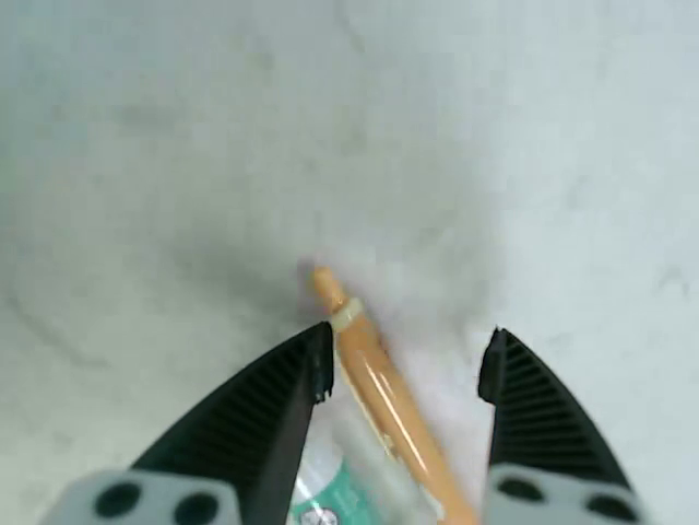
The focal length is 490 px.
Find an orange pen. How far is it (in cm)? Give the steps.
Position in the image: (378, 382)
Edges: (365, 412), (409, 388)
Apparent size = √((409 − 365)² + (412 − 388)²) = 50 px
Physical size ≈ 1.6 cm
Distance = focal length × physical size ÷ apparent size = 490 × 1.6 ÷ 50 = 15.7 cm
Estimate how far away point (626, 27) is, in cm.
13.7
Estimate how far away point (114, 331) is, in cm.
14.0
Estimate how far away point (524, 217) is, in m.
0.148
